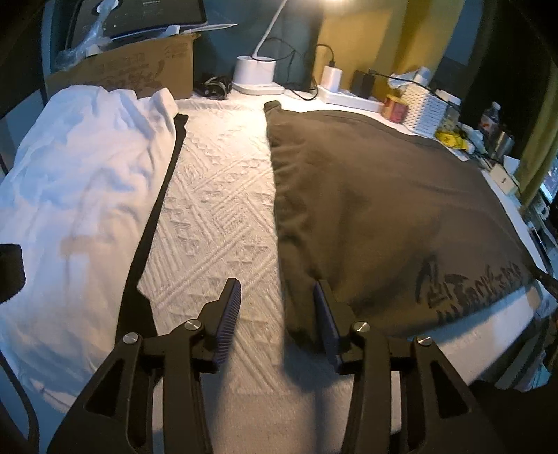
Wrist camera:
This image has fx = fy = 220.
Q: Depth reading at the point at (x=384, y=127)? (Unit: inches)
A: In camera coordinates, the point at (x=384, y=127) has a depth of 12.4 inches.
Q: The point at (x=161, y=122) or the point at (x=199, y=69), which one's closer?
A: Out of the point at (x=199, y=69) and the point at (x=161, y=122), closest to the camera is the point at (x=161, y=122).
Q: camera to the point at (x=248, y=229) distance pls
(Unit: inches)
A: From the look of it, the point at (x=248, y=229) is 6.2 inches from the camera.
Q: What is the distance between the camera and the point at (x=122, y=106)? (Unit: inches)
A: From where the picture was taken, the point at (x=122, y=106) is about 7.5 inches away.
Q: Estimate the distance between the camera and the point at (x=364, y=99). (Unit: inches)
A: The scene depth at the point at (x=364, y=99) is 16.3 inches.
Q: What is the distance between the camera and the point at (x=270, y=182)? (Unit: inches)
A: In this image, the depth of the point at (x=270, y=182) is roughly 7.7 inches.
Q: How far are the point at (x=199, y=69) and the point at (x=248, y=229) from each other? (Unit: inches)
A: The segment joining the point at (x=199, y=69) and the point at (x=248, y=229) has a length of 17.2 inches.
